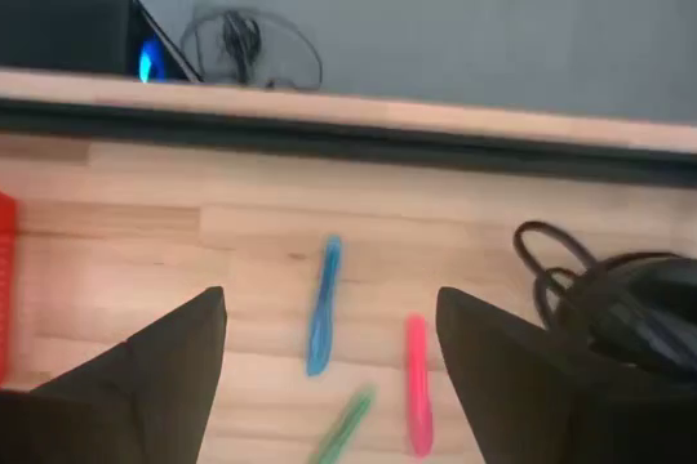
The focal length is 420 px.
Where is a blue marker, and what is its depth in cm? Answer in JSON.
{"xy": [319, 347], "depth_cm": 26.8}
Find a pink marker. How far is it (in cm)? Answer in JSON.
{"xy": [420, 414], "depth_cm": 26.6}
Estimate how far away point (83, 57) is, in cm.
55.7
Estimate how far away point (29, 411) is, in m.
0.037
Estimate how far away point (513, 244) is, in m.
0.269
